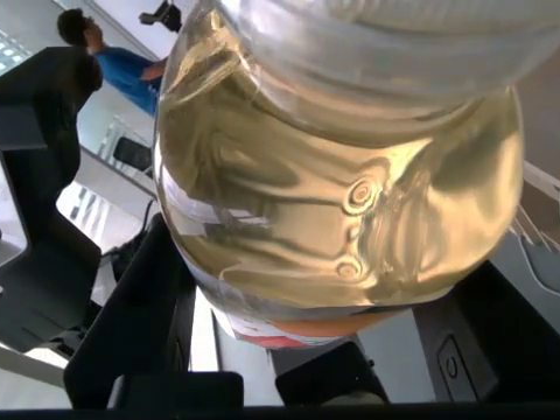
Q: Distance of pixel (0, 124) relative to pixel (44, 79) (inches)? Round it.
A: Approximately 1 in.
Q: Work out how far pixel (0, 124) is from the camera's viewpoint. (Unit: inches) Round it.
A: Approximately 6 in.
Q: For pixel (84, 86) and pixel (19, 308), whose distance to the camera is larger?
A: Pixel (19, 308).
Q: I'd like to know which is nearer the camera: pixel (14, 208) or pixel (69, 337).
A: Pixel (14, 208).
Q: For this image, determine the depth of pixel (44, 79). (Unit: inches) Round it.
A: Approximately 7 in.
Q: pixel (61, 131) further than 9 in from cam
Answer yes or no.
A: No.
